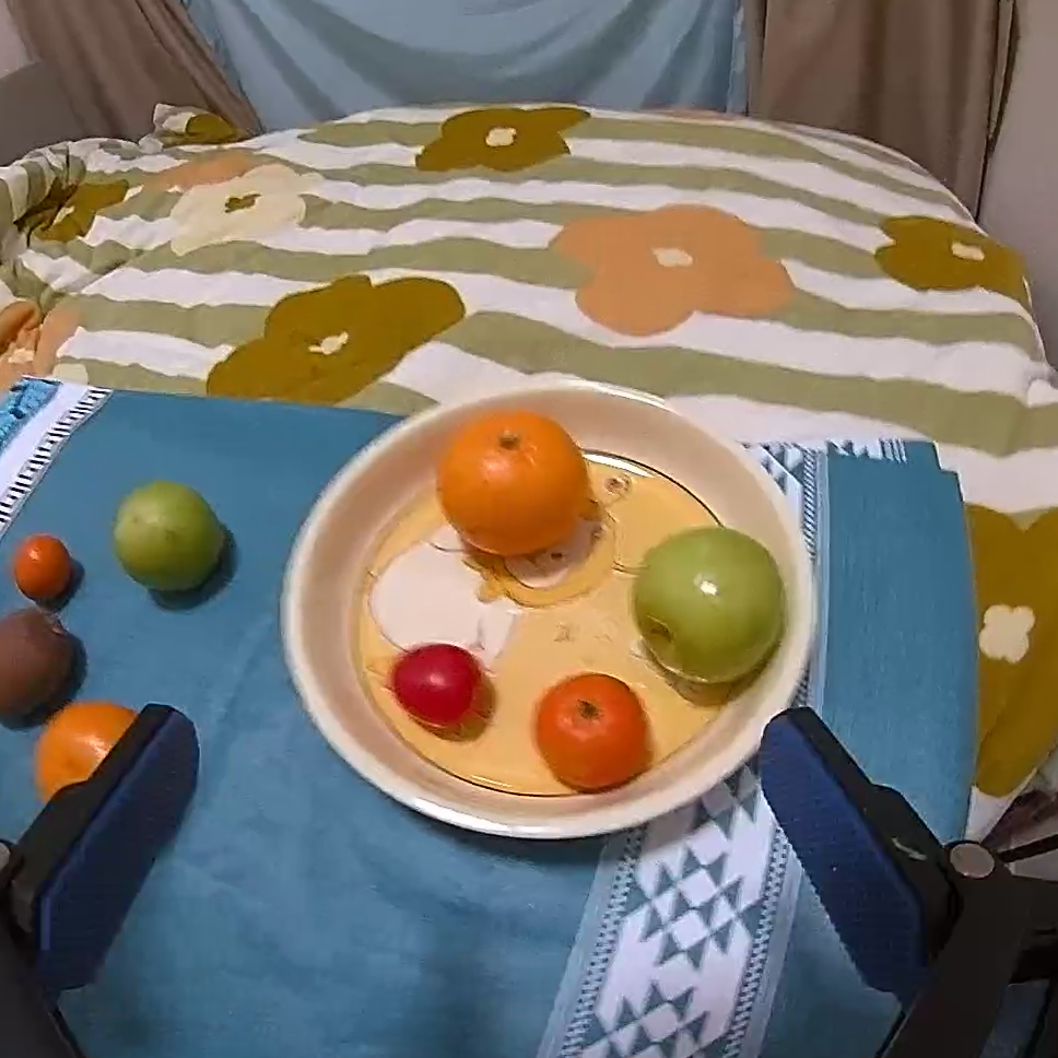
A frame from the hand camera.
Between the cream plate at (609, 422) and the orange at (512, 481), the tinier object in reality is the orange.
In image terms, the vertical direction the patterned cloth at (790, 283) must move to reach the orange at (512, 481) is down.
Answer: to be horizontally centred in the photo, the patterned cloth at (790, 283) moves left.
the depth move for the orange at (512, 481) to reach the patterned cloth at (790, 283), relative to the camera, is farther
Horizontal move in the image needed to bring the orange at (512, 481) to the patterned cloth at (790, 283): right.
